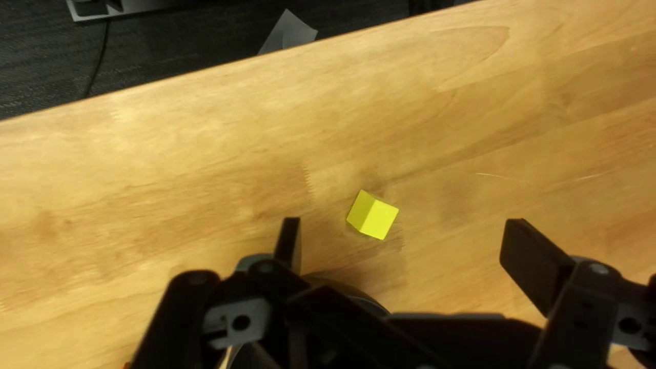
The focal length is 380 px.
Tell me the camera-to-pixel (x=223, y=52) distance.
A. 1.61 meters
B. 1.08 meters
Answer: B
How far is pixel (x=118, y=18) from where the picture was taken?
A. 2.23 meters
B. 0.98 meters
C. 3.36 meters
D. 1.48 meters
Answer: B
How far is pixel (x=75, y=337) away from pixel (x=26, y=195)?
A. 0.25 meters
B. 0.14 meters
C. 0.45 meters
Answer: B
